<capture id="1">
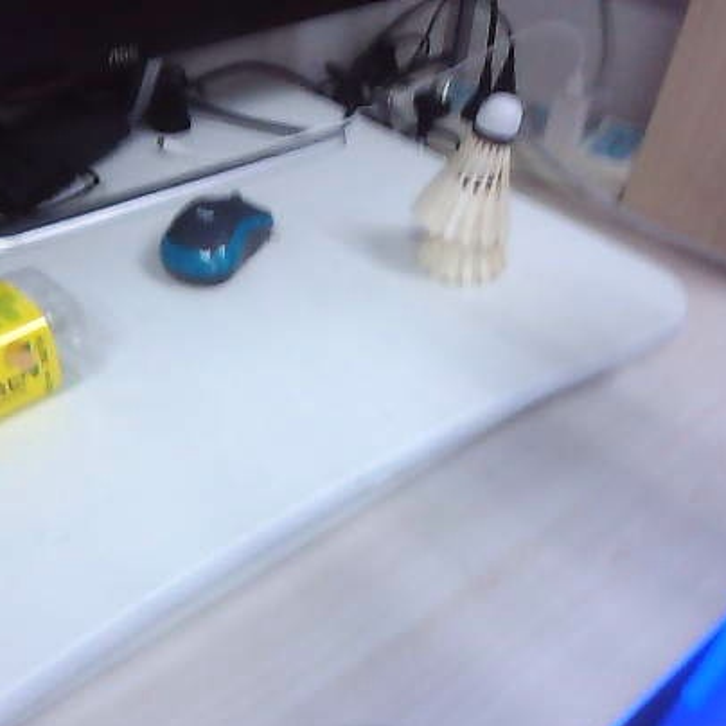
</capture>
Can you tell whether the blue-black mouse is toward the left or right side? left
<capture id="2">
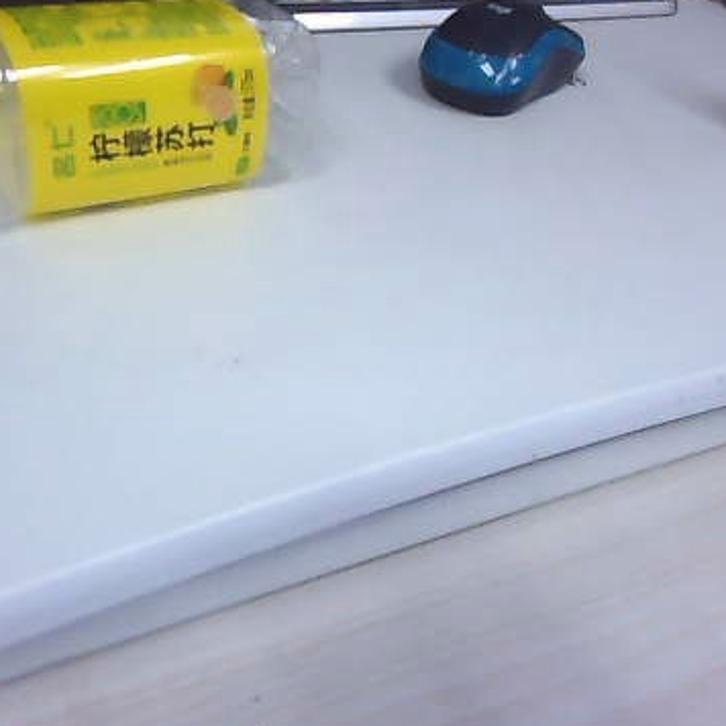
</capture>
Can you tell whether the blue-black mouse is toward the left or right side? right
